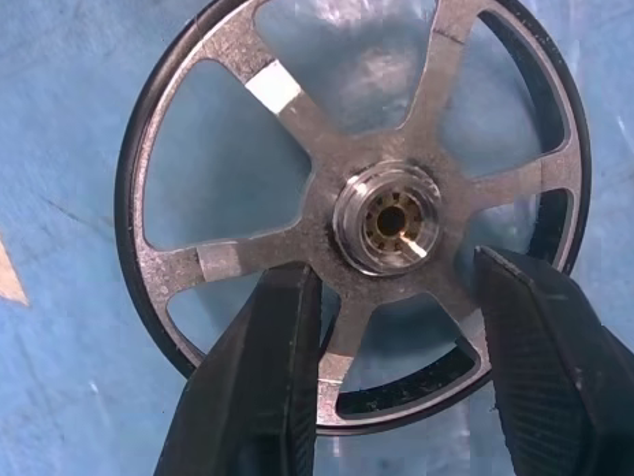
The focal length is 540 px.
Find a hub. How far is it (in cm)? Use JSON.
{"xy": [386, 216], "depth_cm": 8.9}
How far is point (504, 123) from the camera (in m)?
0.11
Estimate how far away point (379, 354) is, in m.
0.12
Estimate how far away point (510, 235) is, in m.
0.10
